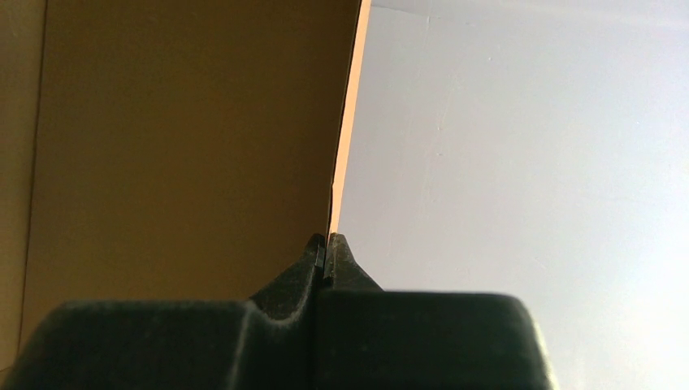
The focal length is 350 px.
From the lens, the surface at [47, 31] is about 188 millimeters away.
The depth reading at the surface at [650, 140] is 554 millimeters.
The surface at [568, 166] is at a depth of 566 millimeters.
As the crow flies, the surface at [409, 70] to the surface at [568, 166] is 301 millimeters.
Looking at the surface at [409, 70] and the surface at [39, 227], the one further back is the surface at [409, 70].
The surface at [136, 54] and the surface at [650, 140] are 702 millimeters apart.
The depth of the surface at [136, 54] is 186 millimeters.
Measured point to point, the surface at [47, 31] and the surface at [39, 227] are 108 millimeters apart.
